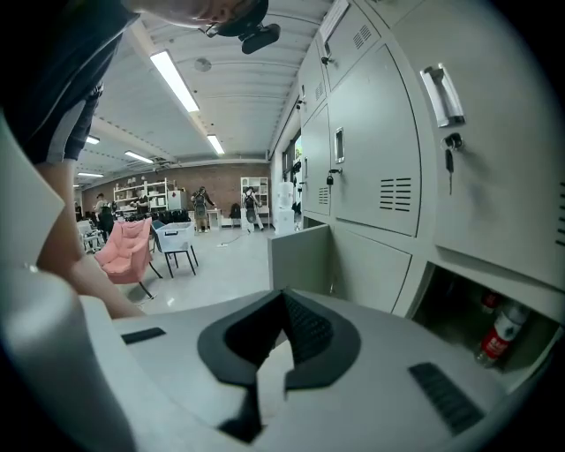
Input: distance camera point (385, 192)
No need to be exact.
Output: 0.2 meters
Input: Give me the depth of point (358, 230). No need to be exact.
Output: 0.3 meters
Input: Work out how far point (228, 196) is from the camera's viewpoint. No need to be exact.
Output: 4.7 meters
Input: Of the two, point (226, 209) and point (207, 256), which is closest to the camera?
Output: Point (207, 256)
